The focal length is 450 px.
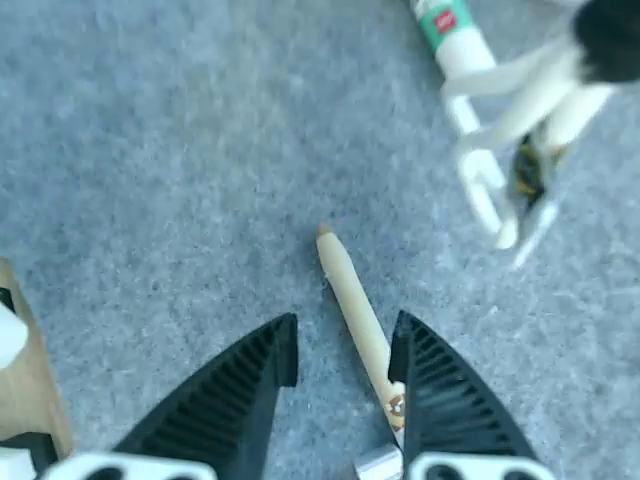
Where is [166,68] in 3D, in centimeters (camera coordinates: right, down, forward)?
(-7.1, -7.3, 19.2)

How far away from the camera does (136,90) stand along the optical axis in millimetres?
188

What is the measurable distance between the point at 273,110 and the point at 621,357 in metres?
0.174

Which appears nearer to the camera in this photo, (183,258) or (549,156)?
(549,156)

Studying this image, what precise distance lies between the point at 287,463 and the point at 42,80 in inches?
7.02

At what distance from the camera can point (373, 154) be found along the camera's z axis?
7.58 inches

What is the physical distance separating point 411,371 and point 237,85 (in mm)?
145

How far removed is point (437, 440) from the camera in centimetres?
8.2

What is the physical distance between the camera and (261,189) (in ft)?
0.599

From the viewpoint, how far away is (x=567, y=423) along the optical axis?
6.72 inches

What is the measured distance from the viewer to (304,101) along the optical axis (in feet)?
0.642

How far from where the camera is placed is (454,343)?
6.84 inches

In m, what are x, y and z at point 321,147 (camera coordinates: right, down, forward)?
(-0.005, -0.039, 0.191)

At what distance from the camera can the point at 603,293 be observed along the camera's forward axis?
0.187 metres

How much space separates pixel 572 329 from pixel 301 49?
165mm

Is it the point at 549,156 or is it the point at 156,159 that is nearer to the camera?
the point at 549,156

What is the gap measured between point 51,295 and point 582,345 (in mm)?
202

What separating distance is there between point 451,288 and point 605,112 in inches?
4.66

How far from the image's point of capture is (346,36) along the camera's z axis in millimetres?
209

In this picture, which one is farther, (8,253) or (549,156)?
(8,253)

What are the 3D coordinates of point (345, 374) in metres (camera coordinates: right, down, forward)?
(0.005, 0.050, 0.167)
